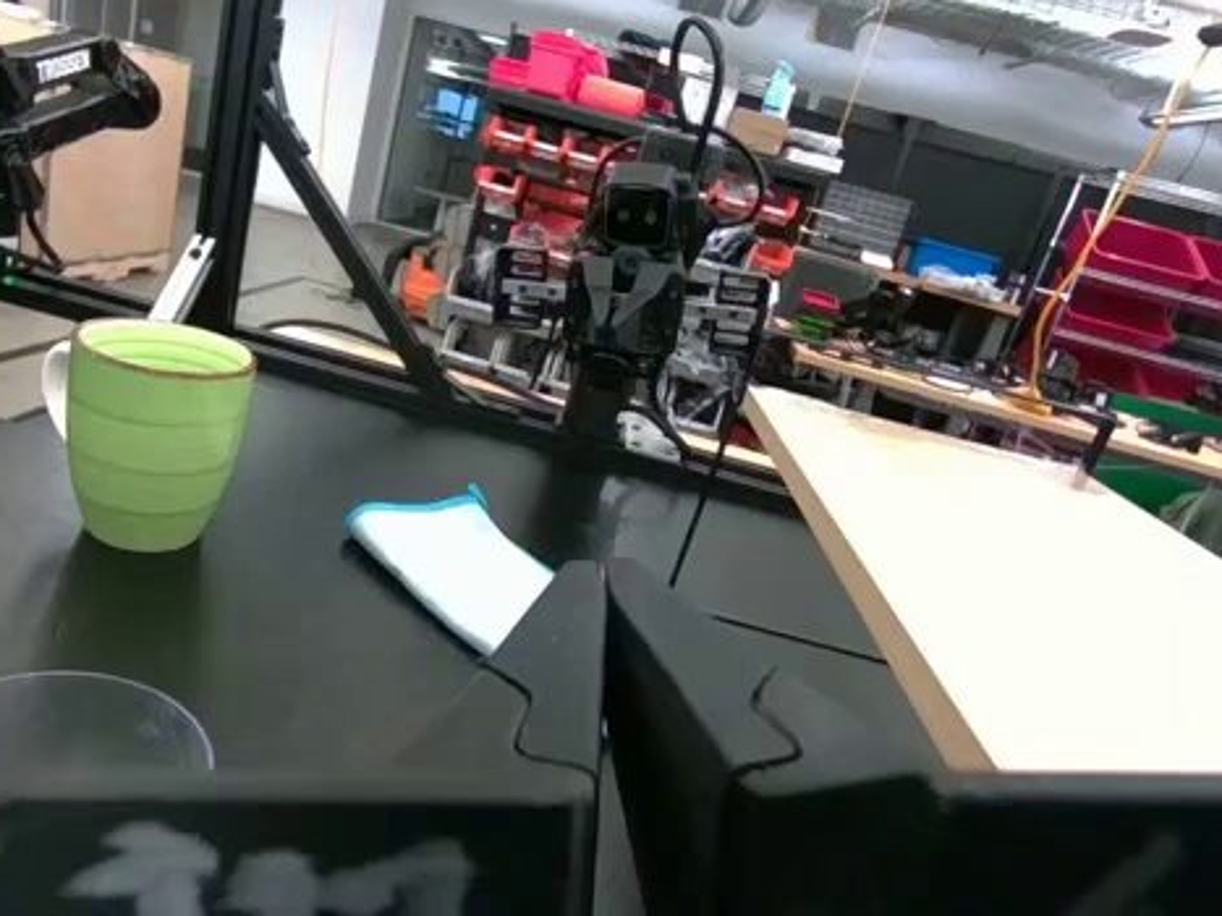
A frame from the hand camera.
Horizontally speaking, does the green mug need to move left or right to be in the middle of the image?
right
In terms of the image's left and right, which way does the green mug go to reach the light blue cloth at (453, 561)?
right
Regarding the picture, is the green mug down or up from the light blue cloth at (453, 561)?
up
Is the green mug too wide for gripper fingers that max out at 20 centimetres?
No.
